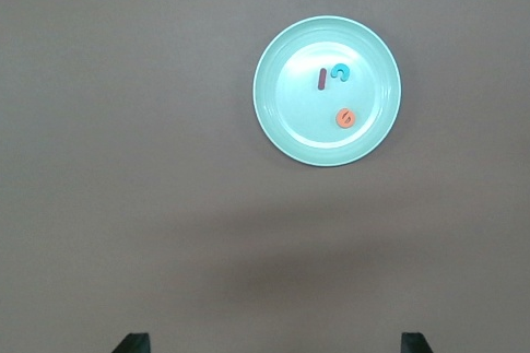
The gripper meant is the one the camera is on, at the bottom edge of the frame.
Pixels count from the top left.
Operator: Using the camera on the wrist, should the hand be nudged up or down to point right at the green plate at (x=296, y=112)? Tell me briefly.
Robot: Up in the wrist-cam view.
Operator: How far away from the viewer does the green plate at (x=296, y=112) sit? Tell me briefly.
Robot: Around 23.0 in.
